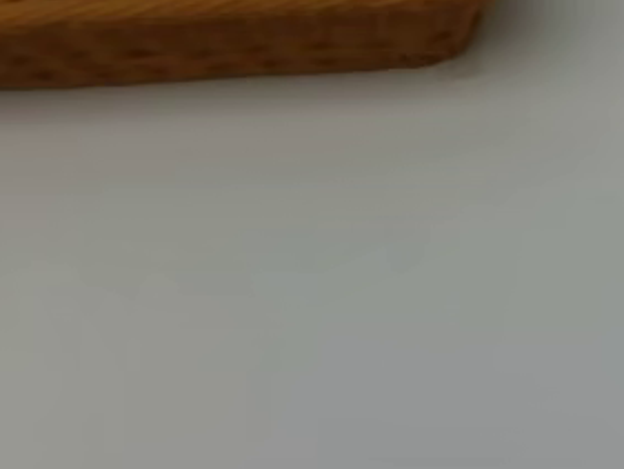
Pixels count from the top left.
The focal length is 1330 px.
Checking the point at (263, 405) against the fruit basket at (174, 38), the one with less depth is the point at (263, 405).
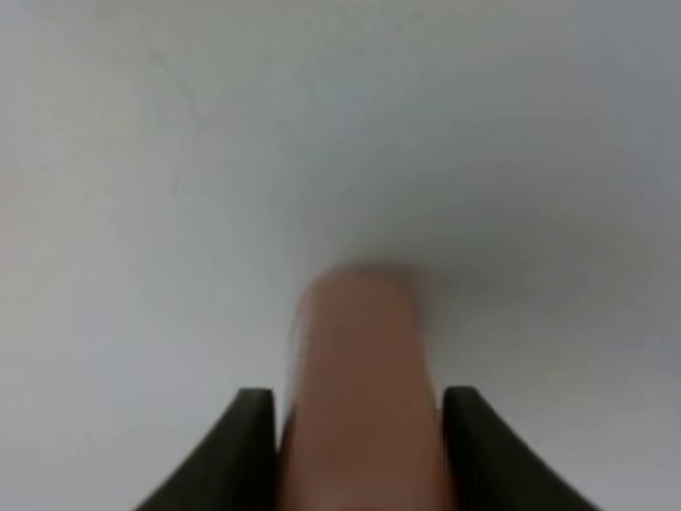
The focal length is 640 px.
Checking the point at (111, 397) against the point at (195, 100), the one with less depth is the point at (195, 100).
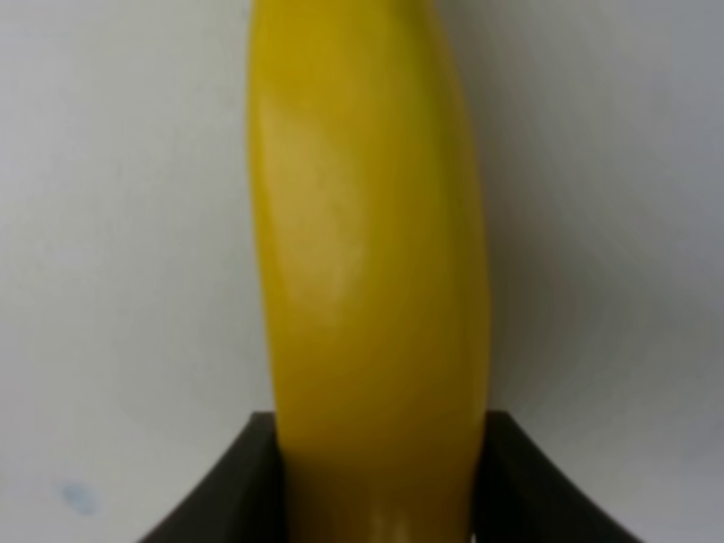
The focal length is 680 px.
Checking the banana at (369, 260) against the point at (689, 301), the one with less depth is the banana at (369, 260).
